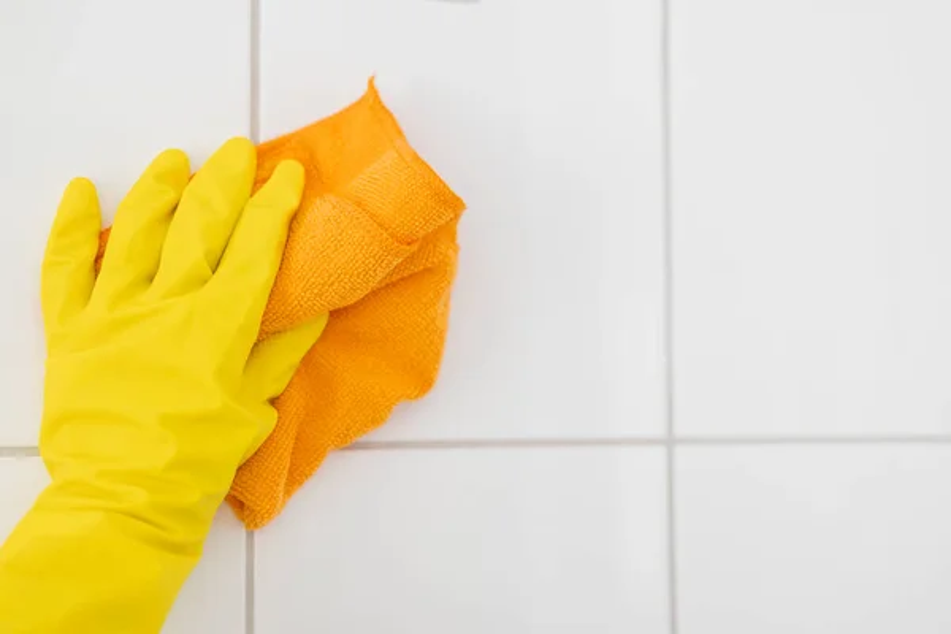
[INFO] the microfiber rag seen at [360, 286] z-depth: 73.9 centimetres
